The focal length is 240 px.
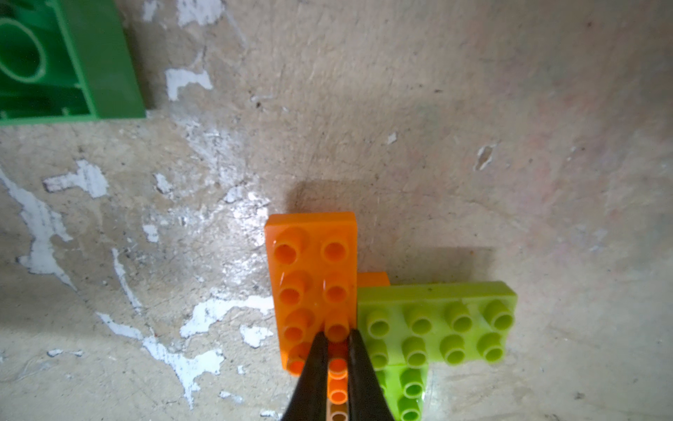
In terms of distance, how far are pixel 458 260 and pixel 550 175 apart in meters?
0.049

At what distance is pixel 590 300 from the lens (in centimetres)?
12.0

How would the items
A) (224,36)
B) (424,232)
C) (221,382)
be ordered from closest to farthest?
(224,36) → (424,232) → (221,382)

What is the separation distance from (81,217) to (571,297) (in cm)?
22.6

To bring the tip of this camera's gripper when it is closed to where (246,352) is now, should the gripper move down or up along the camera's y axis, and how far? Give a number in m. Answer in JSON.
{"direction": "down", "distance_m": 0.018}

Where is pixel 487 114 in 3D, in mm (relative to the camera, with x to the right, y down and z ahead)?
(57, -33, 88)

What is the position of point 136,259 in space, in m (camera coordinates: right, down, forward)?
(-0.086, 0.020, 0.102)

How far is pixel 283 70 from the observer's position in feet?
0.266

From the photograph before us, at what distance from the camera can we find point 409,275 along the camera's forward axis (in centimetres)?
11.1

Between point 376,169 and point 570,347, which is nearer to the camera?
point 376,169

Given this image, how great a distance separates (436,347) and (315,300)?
5.5 centimetres

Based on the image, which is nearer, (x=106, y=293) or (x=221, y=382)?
(x=106, y=293)

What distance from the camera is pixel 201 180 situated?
92 millimetres

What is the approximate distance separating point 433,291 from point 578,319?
0.094 meters

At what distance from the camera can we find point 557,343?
12.9 cm

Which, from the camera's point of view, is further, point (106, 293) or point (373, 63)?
point (106, 293)

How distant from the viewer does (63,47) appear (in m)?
0.063

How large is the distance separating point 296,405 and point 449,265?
0.271 feet

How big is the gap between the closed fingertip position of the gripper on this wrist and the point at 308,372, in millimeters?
25

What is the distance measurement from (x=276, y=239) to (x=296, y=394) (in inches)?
1.68

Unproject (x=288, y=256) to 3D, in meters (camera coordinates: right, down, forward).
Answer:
(-0.017, 0.016, 0.086)

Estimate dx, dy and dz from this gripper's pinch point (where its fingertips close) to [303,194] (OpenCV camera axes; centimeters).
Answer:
(-1.3, -5.6, 0.0)

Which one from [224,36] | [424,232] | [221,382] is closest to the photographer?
[224,36]

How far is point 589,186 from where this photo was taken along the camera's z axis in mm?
99

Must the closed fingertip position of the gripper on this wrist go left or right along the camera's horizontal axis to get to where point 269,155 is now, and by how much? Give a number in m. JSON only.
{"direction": "left", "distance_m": 0.026}

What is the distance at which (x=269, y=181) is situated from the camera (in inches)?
3.68

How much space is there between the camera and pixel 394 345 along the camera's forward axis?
0.319 feet
